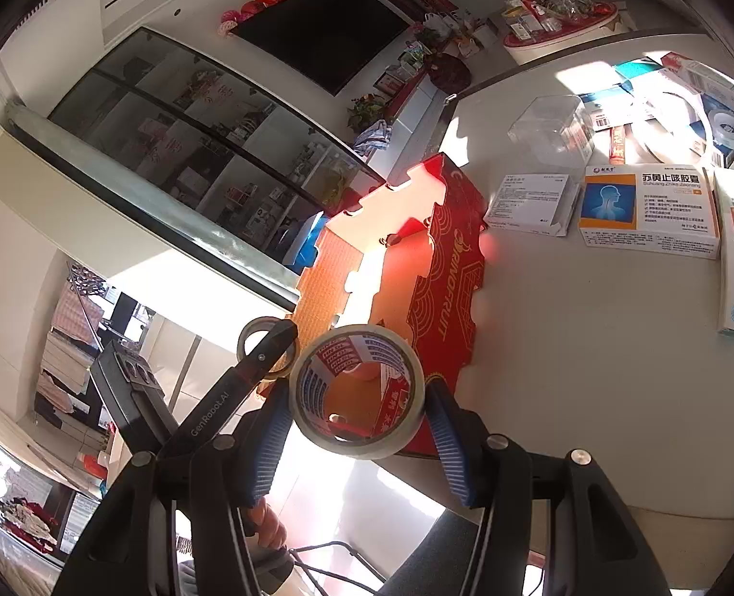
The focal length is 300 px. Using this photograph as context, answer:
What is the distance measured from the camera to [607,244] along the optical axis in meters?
0.179

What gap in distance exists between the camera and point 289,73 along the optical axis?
163.7 cm

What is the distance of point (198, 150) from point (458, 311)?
1.639 metres

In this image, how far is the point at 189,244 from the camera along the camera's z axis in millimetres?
980

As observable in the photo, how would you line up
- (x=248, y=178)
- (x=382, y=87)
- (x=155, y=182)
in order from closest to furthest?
(x=155, y=182) < (x=248, y=178) < (x=382, y=87)

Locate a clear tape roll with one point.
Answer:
(356, 392)

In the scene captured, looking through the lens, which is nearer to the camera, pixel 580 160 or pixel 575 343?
pixel 575 343

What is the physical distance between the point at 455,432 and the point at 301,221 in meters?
1.642

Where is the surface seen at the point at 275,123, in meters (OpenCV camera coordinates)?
(-0.546, -1.062, 1.505)

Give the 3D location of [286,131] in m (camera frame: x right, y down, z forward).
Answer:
(-0.489, -1.027, 1.559)

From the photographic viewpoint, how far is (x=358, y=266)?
0.463 metres

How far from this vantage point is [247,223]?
4.862 feet

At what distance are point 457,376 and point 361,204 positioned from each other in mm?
254

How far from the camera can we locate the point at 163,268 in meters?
0.948

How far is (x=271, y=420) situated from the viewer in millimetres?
85

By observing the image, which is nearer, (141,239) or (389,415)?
(389,415)

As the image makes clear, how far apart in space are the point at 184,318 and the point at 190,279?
0.161m

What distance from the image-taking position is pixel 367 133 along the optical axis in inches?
69.87
